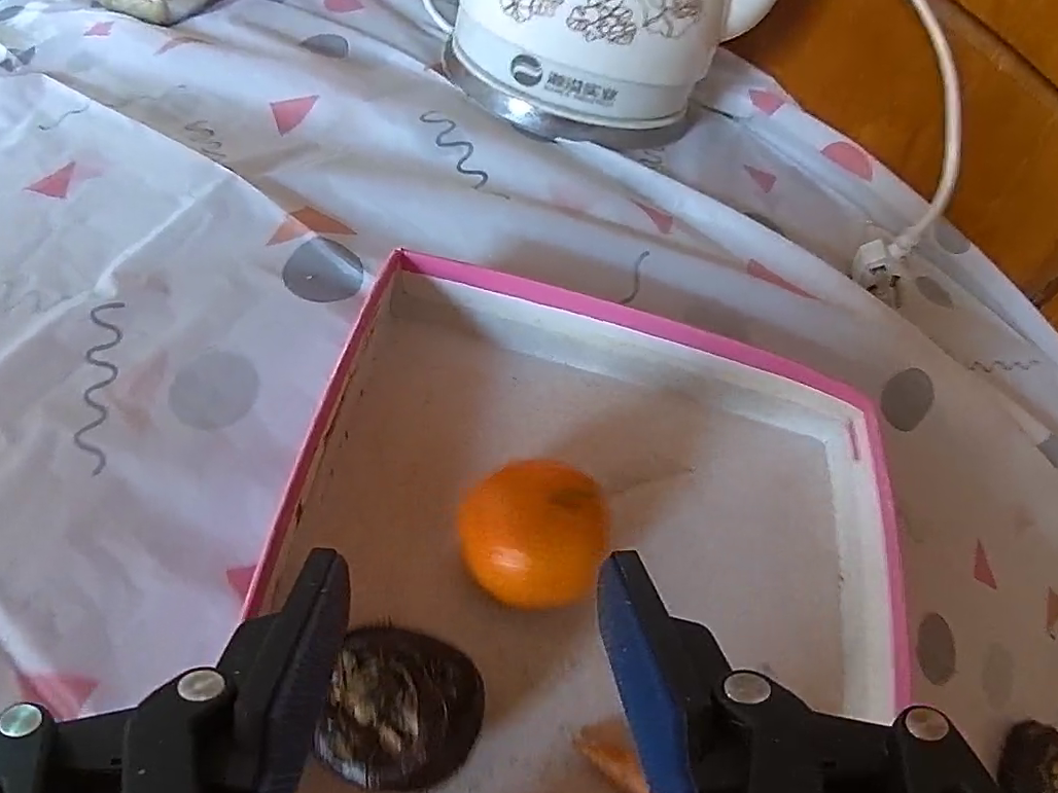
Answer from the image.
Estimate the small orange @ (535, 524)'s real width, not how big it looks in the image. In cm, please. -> Somewhere near 3.9 centimetres.
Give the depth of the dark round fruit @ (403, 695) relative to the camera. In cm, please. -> Maybe 13.1 centimetres.
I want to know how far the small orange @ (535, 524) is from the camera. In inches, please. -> Roughly 6.0 inches.
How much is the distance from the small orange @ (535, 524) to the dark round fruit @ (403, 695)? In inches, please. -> ~2.1 inches
